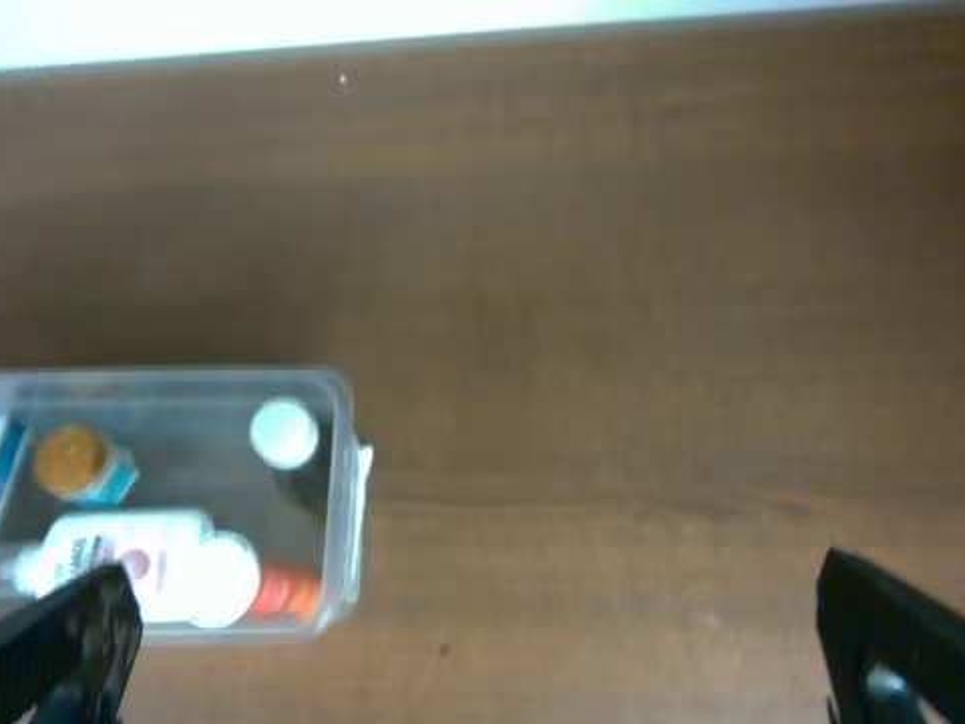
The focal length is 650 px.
(1) Exercise: find the lateral displacement from the fingertips to the container at 171,415.
Options: left 17.4 centimetres | right 17.4 centimetres
Solution: left 17.4 centimetres
(2) What is the forward (approach-axis) distance from the jaw tips to the container at 171,415?
Options: 48.3 centimetres | 16.0 centimetres | 27.8 centimetres
Solution: 27.8 centimetres
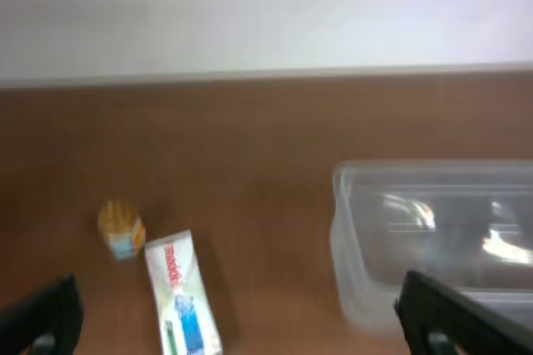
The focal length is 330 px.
(3) Exercise: find the lateral displacement from the fingertips to the container at 457,219.
Options: right 25.9 centimetres | left 25.9 centimetres
Solution: right 25.9 centimetres
(4) What is the forward (approach-axis) distance from the jaw tips to the container at 457,219?
Options: 16.1 centimetres | 26.1 centimetres
Solution: 26.1 centimetres
